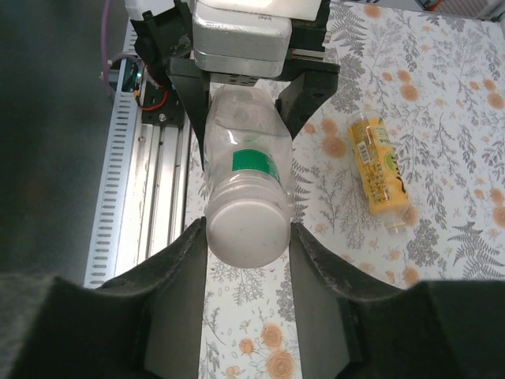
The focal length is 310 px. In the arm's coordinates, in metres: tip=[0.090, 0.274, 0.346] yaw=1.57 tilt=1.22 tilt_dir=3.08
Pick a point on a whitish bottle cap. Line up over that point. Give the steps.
Whitish bottle cap: pixel (245, 230)
Going straight down, the gripper lands at: (250, 228)
Error right in the picture: about -0.003 m
Error up in the picture: about -0.004 m
Picture right, in the arm's axes = (cos(yaw), sin(yaw)) = (cos(1.57), sin(1.57)) = (0.001, 1.000)
Picture up, in the arm's axes = (-sin(yaw), cos(yaw)) = (-1.000, 0.001)
Move = error right * picture right + error up * picture up = -0.003 * (0.001, 1.000) + (-0.004) * (-1.000, 0.001) = (0.004, -0.003) m
Goal = tip + move = (0.090, 0.274) + (0.004, -0.003) = (0.094, 0.271) m
Distance to move = sqrt(0.004^2 + (-0.003)^2) = 0.005 m
Lined up already (within 0.02 m)? 0.005 < 0.02, so yes
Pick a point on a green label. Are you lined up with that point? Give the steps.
Green label: pixel (254, 166)
Going straight down, the gripper lands at: (250, 228)
Error right in the picture: about 0.002 m
Error up in the picture: about 0.033 m
Picture right, in the arm's axes = (cos(yaw), sin(yaw)) = (cos(1.57), sin(1.57)) = (0.001, 1.000)
Picture up, in the arm's axes = (-sin(yaw), cos(yaw)) = (-1.000, 0.001)
Move = error right * picture right + error up * picture up = 0.002 * (0.001, 1.000) + 0.033 * (-1.000, 0.001) = (-0.033, 0.002) m
Goal = tip + move = (0.090, 0.274) + (-0.033, 0.002) = (0.057, 0.276) m
Distance to move = sqrt((-0.033)^2 + 0.002^2) = 0.033 m
Lined up (within 0.02 m)? 0.033 >= 0.02, so no
